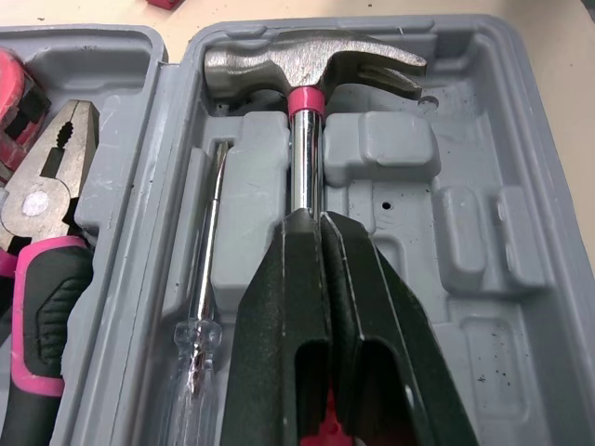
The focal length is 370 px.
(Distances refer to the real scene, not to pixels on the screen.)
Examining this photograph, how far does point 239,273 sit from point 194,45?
87 millimetres

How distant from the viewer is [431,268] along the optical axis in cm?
10.3

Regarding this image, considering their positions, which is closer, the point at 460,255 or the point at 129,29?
the point at 460,255

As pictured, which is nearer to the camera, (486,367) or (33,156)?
(486,367)

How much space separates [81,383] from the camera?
90mm

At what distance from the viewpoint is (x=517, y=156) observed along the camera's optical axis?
0.111m

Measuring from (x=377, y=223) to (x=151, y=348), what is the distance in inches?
2.88

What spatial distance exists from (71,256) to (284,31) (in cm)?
10.5

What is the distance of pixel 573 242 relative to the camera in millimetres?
95

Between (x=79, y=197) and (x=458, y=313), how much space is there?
0.118 metres

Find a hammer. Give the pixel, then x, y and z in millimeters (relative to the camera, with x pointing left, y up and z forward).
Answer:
(310, 71), at (-5, 50, 122)

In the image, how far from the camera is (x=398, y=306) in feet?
0.209

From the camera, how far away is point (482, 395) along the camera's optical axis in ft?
0.301

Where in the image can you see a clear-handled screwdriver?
(206, 278)

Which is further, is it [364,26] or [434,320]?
[364,26]

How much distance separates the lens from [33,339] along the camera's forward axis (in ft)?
0.314

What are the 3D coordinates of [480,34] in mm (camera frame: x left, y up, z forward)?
(-66, 66, 128)

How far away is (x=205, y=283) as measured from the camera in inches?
4.15

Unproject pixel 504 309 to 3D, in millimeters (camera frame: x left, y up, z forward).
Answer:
(-58, -25, 99)
